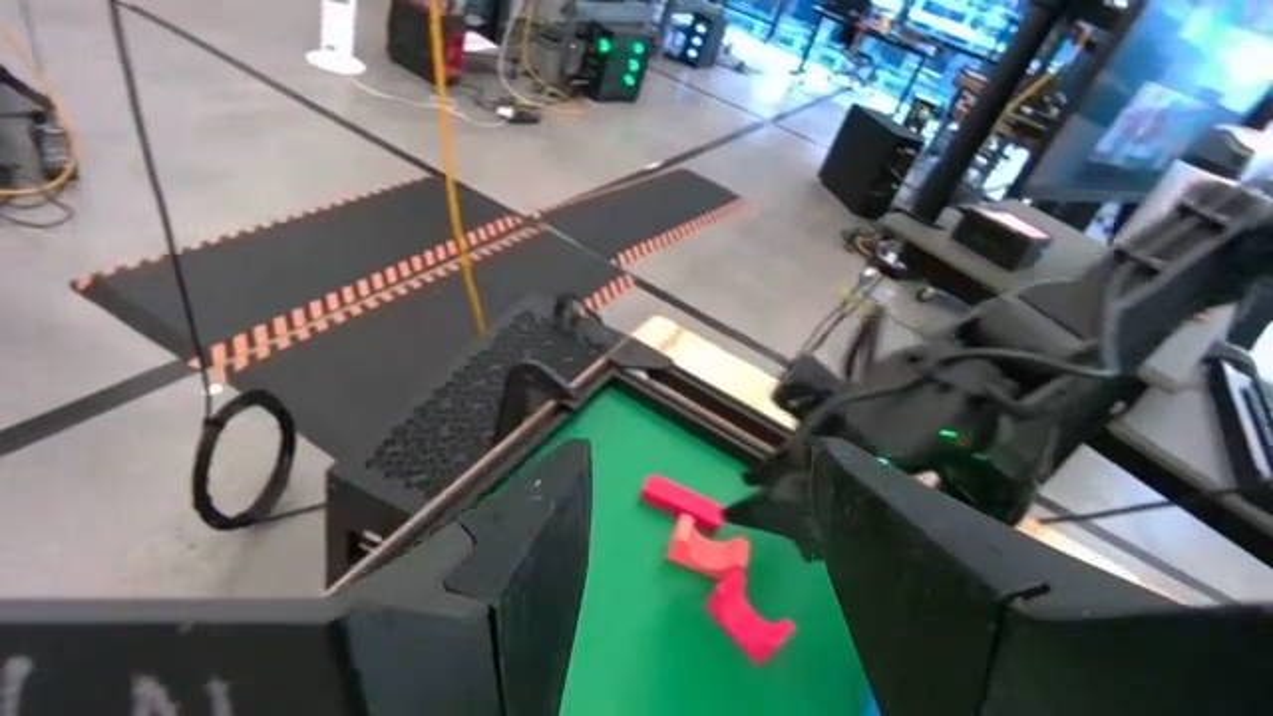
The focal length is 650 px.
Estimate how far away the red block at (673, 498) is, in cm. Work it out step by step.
Actual span ≈ 7.5 cm
Opposite edges: (645, 485), (722, 522)
Span in pixels = √((722 - 645)² + (522 - 485)²) = 85 px
Depth = focal length · actual span / span in pixels = 650 · 7.5 / 85 = 57.4 cm
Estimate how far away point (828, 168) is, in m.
4.223
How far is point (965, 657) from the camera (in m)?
0.064
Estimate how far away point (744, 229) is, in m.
3.384
